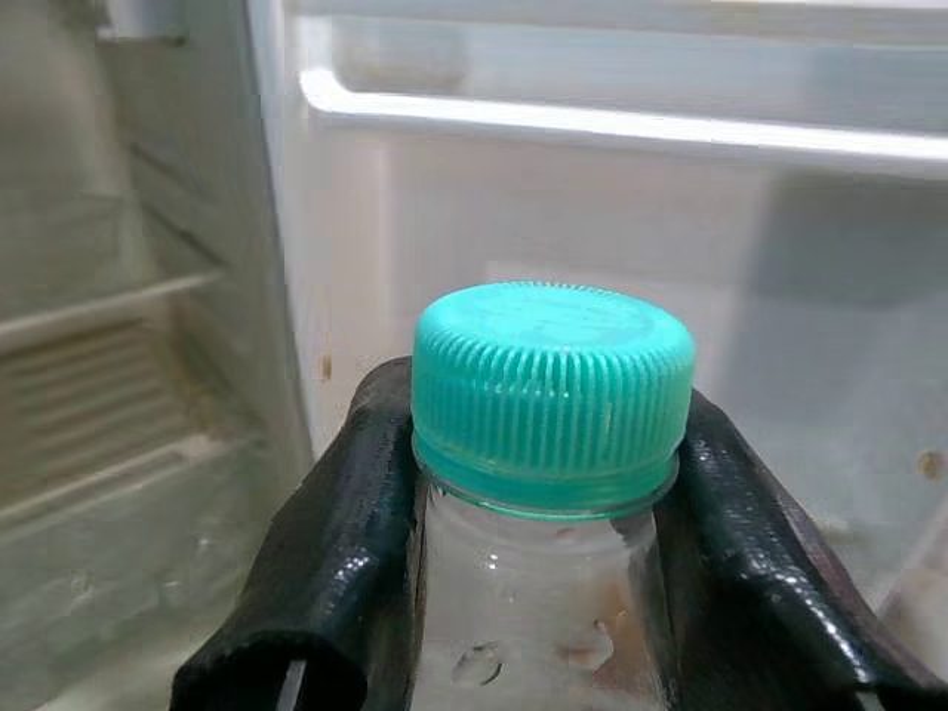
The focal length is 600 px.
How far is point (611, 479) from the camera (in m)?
0.06
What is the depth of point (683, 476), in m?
0.07
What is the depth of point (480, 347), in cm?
6.2
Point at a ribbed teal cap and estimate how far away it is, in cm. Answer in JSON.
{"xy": [551, 388], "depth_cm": 5.9}
